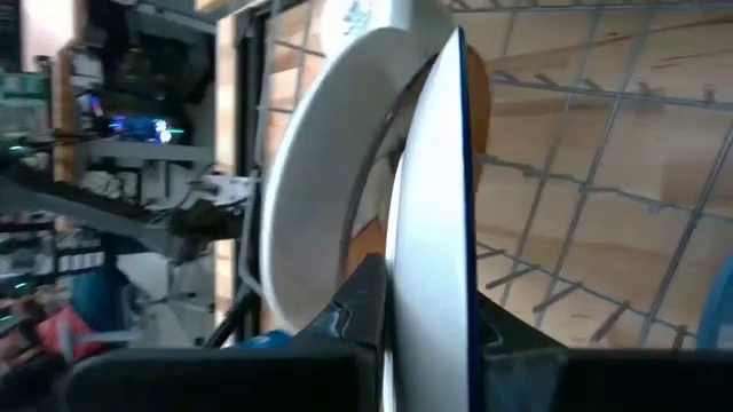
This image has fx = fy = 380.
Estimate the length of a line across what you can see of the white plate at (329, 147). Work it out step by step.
True size ≈ 17.7 cm
Opposite edges: (273, 311), (378, 29)
Apparent size = sqrt((378 - 273)^2 + (311 - 29)^2) = 301 px
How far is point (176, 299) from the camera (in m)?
2.530
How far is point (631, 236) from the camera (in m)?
0.298
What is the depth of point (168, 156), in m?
2.082
